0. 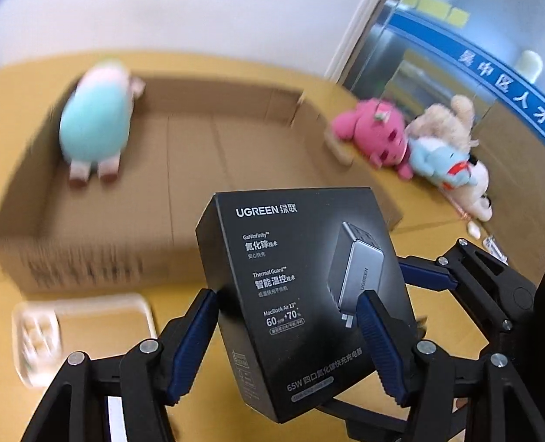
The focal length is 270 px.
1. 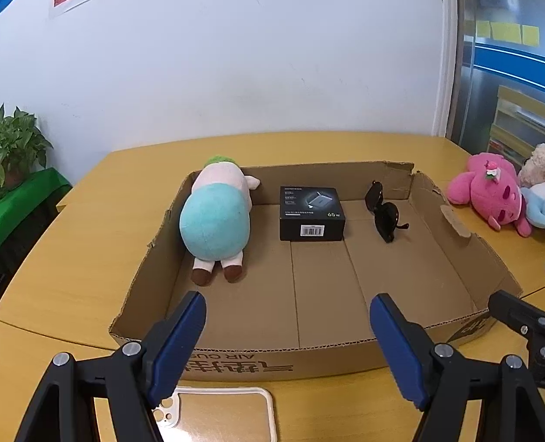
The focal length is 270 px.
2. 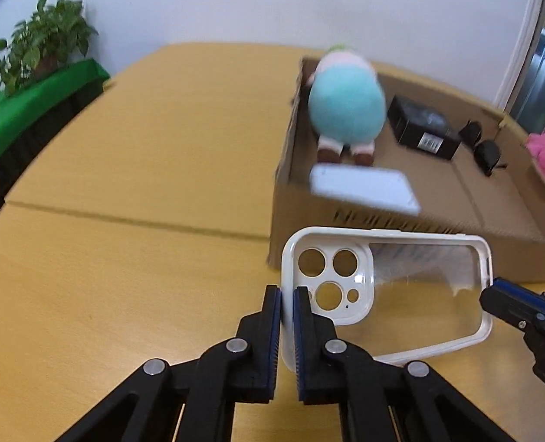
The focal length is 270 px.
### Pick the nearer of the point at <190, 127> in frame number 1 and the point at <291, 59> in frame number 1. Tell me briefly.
The point at <291, 59> in frame number 1, by the look of it.

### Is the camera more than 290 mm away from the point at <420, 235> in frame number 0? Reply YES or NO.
YES

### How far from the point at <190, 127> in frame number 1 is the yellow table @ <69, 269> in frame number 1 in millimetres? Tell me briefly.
Estimated: 666 mm.

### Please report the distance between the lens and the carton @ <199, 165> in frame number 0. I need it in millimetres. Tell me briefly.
It's roughly 368 mm from the lens.

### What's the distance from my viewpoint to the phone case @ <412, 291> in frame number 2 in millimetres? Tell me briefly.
The phone case @ <412, 291> in frame number 2 sits about 210 mm away.

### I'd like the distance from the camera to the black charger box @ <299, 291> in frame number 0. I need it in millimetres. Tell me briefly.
111 mm or so.

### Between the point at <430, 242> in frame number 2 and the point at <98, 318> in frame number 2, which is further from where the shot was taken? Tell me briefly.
The farther one is the point at <98, 318> in frame number 2.

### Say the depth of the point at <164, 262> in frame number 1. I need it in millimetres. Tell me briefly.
Depth: 330 mm.

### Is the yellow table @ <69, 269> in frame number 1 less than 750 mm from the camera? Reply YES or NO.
YES

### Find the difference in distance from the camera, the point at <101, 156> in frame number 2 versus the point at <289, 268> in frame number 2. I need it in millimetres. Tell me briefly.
by 184 mm

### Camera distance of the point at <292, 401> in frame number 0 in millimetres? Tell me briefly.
It's about 92 mm away.

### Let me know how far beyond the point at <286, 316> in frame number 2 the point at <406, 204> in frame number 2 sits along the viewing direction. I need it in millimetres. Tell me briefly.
The point at <406, 204> in frame number 2 sits 120 mm further back.

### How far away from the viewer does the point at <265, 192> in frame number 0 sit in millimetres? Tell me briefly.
122 mm from the camera.

